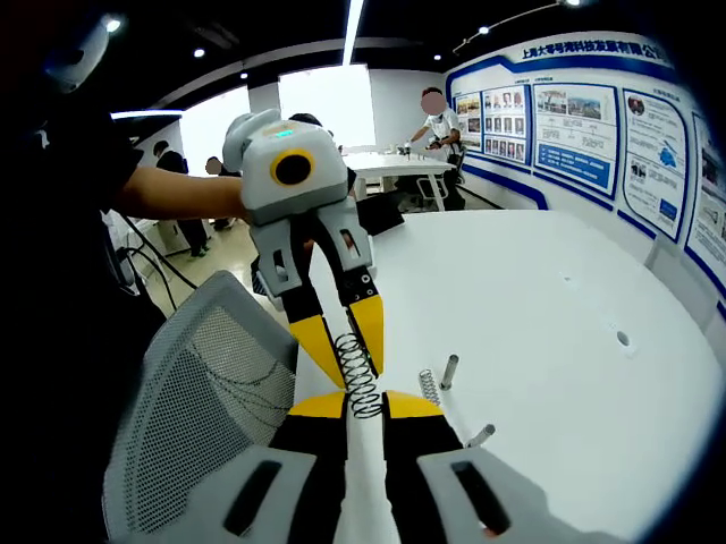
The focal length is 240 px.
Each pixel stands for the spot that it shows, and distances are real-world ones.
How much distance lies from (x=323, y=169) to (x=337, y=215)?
0.042 meters

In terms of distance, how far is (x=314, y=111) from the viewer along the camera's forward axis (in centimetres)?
353.6

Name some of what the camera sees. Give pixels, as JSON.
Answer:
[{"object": "wall boards", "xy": [590, 125]}, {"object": "blue Chinese heading", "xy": [590, 47]}]

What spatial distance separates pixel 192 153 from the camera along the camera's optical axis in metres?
3.472

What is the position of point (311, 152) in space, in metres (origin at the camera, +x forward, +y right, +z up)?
(0.114, -0.030, 0.070)

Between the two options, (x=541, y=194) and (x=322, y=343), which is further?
(x=541, y=194)

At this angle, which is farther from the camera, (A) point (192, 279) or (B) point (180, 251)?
(B) point (180, 251)

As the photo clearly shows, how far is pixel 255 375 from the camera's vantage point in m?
0.280

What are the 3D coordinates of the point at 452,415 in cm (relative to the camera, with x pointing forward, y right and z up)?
(23.7, 10.0, -15.9)

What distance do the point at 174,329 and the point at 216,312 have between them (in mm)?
66

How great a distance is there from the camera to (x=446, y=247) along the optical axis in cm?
57.8

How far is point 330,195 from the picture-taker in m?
0.147

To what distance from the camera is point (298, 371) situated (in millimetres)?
310

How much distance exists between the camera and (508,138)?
92.10 inches

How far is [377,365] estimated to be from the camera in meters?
0.155

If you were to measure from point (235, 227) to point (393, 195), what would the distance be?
368.3 cm

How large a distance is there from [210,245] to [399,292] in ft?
11.556

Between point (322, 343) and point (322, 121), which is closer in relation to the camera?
point (322, 343)
